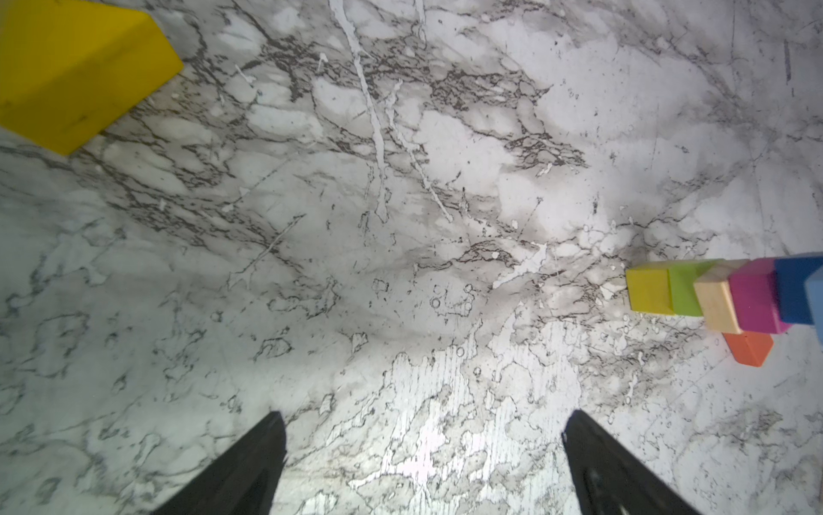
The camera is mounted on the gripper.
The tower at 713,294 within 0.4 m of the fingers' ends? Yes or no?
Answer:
yes
